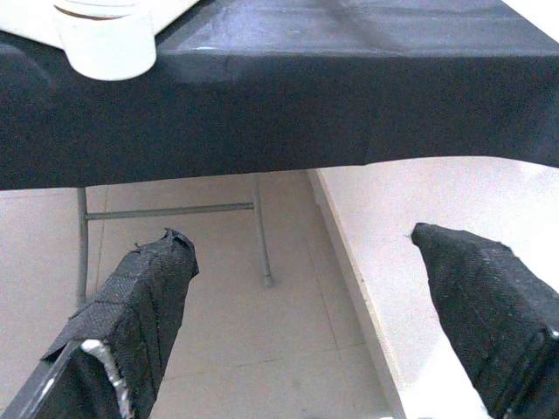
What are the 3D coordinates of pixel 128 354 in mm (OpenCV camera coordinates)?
(-29, 27, 66)

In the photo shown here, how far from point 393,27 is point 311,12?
0.086 m

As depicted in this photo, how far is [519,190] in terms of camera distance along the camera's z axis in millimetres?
443

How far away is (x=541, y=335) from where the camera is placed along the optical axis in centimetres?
6.3

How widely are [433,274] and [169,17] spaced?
0.297 m

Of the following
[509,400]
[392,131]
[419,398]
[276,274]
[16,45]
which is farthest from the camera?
[276,274]

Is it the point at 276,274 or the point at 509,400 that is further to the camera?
the point at 276,274

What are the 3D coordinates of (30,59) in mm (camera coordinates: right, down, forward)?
(-179, -105, 250)

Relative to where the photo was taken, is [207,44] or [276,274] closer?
[207,44]

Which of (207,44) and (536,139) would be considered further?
(536,139)

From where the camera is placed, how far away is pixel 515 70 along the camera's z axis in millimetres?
352

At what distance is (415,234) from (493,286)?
35mm

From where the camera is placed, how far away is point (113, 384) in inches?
2.51

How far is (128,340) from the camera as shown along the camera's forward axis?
0.066 m

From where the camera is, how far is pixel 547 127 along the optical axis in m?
0.381

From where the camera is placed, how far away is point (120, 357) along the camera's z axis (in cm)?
6.4

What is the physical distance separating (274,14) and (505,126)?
277 millimetres

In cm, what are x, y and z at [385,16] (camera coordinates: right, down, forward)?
(11.1, -20.7, 38.1)

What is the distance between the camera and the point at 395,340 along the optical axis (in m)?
0.821

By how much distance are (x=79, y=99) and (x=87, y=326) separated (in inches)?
10.63

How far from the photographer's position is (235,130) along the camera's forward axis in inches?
13.35

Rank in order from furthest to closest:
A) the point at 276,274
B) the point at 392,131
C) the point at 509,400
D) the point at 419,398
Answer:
the point at 276,274 → the point at 419,398 → the point at 392,131 → the point at 509,400
